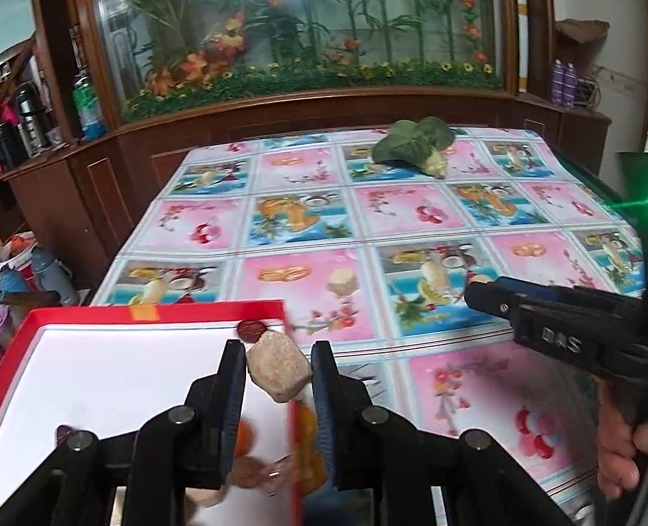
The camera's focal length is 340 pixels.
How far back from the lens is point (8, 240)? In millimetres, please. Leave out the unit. 1327
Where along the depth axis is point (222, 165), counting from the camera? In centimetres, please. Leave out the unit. 58.8
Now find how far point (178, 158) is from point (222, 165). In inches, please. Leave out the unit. 34.1
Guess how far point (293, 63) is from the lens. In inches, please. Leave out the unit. 47.9
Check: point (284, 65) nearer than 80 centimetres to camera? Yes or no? No
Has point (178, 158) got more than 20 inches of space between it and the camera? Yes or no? Yes
